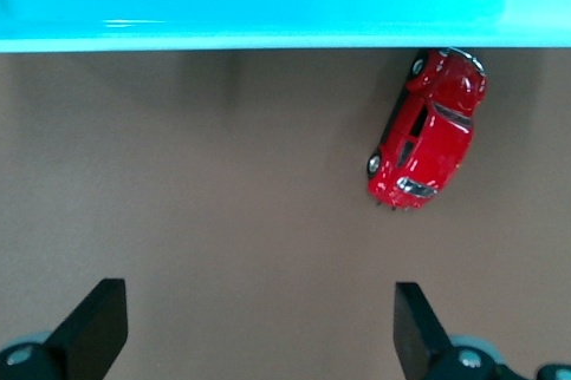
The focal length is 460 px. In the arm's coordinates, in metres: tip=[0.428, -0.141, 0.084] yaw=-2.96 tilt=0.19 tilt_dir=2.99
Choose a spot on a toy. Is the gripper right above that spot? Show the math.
Toy: at (428, 145)
Where the gripper would land: (242, 202)
Gap right in the picture ≈ 0.103 m
Gap up in the picture ≈ 0.030 m
Picture right, in the arm's axes = (cos(yaw), sin(yaw)) = (cos(-2.96), sin(-2.96)) = (-0.984, -0.181)
Picture up, in the arm's axes = (-sin(yaw), cos(yaw)) = (0.181, -0.984)
Move = gap right × picture right + gap up × picture up = 0.103 × (-0.984, -0.181) + 0.030 × (0.181, -0.984) = (-0.096, -0.048) m
New position = tip + move = (0.428, -0.141) + (-0.096, -0.048) = (0.332, -0.189) m
Distance to move = √((-0.096)² + (-0.048)²) = 0.107 m
Lined up (within 0.02 m)? 0.107 ≥ 0.02, so no
